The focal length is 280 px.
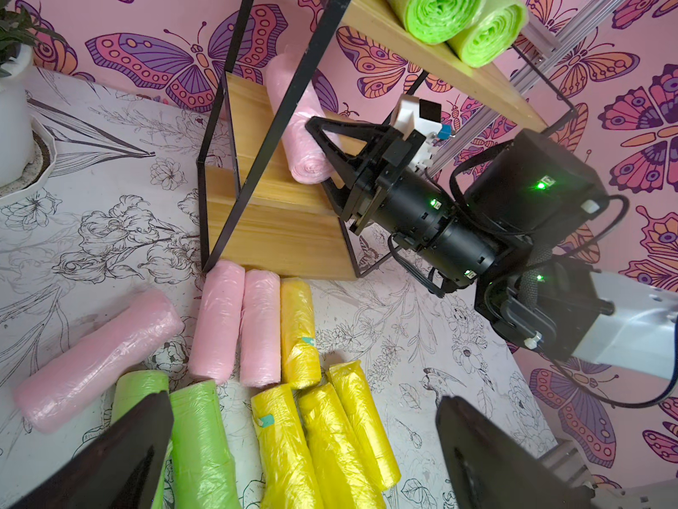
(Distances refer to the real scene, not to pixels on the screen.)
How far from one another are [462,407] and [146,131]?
56.5 centimetres

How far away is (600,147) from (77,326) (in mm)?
968

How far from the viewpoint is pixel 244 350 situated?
1.136 feet

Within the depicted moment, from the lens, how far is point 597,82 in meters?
0.679

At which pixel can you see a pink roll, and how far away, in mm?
(306, 148), 277 mm

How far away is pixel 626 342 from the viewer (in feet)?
0.744

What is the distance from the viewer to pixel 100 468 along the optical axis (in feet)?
0.193

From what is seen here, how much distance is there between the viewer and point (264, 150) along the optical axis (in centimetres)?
23.7

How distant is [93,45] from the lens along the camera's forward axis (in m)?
0.420

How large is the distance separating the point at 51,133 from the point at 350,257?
0.505 m

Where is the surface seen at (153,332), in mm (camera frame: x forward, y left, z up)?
(287, 200, -78)

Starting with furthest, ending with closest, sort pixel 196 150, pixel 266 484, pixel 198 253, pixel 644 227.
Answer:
pixel 644 227 > pixel 196 150 > pixel 198 253 > pixel 266 484

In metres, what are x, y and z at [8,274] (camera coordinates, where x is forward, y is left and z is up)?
(0.266, 0.354, -0.020)

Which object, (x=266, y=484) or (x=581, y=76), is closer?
(x=266, y=484)

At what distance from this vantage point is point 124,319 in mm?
278

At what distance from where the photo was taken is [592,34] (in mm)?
687

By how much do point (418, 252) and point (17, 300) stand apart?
41.1 centimetres
